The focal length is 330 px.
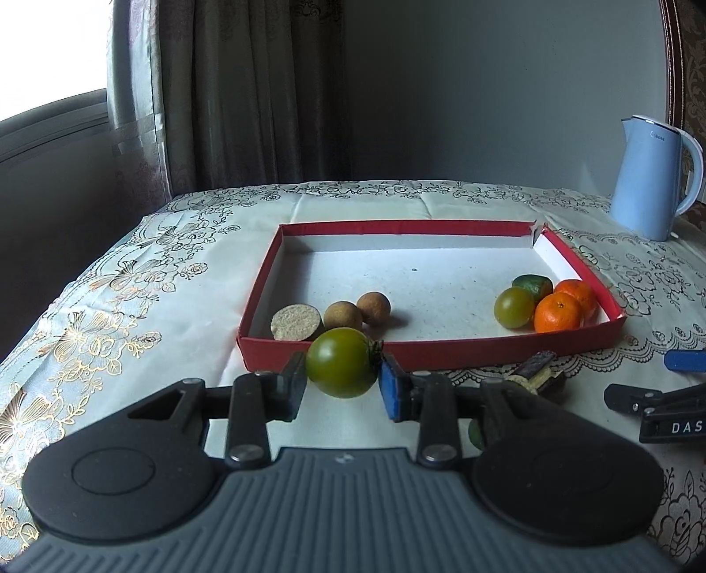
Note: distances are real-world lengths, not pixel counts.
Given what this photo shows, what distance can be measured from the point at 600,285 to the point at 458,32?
3.655 feet

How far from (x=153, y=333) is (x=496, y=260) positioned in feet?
1.18

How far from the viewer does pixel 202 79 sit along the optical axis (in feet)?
1.90

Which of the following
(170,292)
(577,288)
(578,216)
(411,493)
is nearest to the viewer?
(411,493)

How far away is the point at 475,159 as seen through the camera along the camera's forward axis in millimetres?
1093

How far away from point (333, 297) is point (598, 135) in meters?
1.14

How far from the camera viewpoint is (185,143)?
61.8cm

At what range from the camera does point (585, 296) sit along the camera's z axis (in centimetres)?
23.1

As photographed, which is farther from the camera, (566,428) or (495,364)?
(495,364)

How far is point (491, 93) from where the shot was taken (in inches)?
37.07

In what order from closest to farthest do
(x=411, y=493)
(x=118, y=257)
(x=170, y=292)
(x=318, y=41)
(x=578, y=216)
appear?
(x=411, y=493) → (x=170, y=292) → (x=118, y=257) → (x=578, y=216) → (x=318, y=41)

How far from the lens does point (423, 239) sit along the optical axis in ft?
1.19

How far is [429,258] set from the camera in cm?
34.7

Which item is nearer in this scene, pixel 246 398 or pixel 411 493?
pixel 411 493

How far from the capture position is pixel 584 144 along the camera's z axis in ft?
2.77

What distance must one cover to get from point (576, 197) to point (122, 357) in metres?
0.83

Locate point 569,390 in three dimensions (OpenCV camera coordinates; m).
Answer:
(0.165, 0.081, 0.188)

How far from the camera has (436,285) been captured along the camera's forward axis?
305 mm

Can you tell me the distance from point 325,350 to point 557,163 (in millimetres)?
1200

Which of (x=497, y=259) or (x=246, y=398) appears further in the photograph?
(x=497, y=259)

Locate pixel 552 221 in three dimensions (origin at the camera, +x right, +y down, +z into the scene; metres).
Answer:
(0.340, -0.094, 0.452)

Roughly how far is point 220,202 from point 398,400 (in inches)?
20.90

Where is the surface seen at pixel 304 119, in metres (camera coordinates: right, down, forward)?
(-0.138, -0.572, 1.067)
